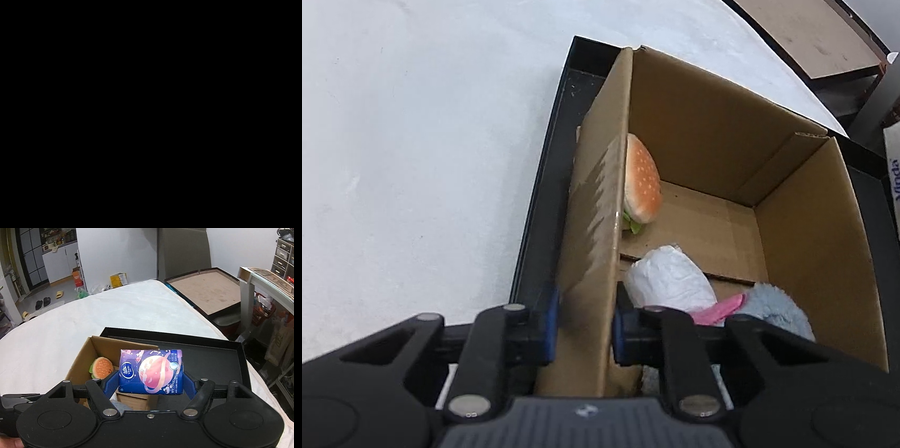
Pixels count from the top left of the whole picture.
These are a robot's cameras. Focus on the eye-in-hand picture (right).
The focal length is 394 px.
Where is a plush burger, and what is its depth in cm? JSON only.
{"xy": [641, 185], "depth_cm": 21.3}
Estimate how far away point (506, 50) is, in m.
0.333
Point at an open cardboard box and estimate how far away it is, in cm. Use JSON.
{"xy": [817, 225], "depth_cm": 21.5}
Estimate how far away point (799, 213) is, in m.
0.233
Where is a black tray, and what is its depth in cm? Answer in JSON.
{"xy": [536, 189], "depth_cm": 22.0}
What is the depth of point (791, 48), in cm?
54.0
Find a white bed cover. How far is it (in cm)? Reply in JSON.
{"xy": [352, 108], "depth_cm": 25.3}
